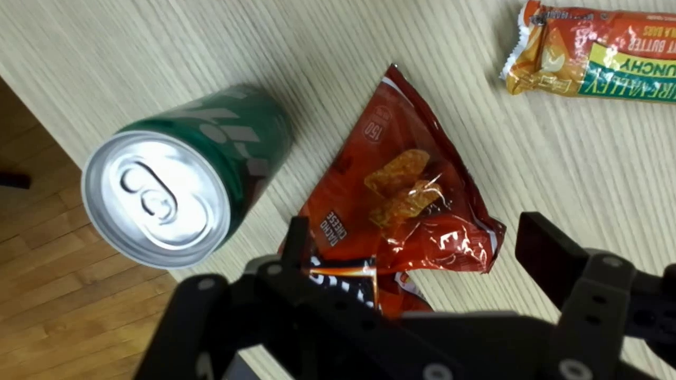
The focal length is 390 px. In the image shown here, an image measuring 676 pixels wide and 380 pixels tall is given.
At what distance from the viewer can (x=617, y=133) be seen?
21.9 cm

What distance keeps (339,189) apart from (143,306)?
1263mm

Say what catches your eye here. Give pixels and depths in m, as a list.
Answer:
- red chip bag (386,182): 0.186 m

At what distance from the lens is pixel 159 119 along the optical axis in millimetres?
136

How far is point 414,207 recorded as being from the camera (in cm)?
18.3

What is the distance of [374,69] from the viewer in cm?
21.5

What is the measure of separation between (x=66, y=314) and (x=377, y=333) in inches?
60.97

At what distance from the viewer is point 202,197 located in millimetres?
136

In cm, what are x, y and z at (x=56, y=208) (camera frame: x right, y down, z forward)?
(-82.4, 6.5, 111.6)

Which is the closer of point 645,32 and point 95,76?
point 645,32

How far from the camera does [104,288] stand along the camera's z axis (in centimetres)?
121.6

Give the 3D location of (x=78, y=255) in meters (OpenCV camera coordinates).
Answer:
(-0.802, 0.212, 1.175)

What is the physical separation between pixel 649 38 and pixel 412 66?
10.9cm

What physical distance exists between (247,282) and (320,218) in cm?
9.6

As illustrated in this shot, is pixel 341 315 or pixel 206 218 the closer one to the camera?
pixel 341 315

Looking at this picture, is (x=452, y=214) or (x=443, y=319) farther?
(x=452, y=214)

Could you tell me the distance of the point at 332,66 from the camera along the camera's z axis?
21.6 cm

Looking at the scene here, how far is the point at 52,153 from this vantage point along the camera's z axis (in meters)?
1.051
